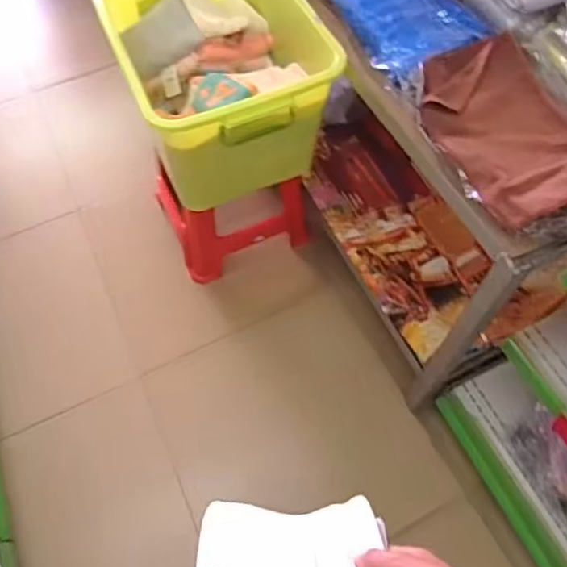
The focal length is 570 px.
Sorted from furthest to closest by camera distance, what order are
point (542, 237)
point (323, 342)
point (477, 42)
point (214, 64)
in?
1. point (323, 342)
2. point (214, 64)
3. point (477, 42)
4. point (542, 237)

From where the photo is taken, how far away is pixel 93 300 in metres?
1.58

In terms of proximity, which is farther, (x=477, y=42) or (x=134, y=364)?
(x=134, y=364)

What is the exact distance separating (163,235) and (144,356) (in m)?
0.35

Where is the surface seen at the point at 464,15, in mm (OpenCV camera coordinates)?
(332, -490, 1008)

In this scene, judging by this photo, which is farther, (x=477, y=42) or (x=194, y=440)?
(x=194, y=440)

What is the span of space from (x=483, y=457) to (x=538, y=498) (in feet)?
0.43

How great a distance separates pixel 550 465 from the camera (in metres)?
1.20

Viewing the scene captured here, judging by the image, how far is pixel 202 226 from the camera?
1.50 m

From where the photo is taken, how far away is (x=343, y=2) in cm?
100.3

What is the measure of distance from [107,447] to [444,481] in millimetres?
805

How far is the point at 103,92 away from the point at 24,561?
132.3 cm

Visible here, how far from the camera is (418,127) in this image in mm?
928

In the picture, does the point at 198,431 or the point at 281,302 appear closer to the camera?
the point at 198,431

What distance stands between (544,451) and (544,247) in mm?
559

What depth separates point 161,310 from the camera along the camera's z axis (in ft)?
5.30

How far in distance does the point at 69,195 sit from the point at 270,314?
2.425ft

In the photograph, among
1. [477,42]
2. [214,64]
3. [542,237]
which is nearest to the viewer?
[542,237]

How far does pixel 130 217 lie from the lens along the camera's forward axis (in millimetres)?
1649

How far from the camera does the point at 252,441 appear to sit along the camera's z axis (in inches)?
59.21

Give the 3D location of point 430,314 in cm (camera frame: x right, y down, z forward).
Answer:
(32.4, 6.4, 130.7)

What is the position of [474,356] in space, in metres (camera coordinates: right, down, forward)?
(0.432, 0.158, 1.354)

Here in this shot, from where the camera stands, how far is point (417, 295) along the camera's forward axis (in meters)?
1.35
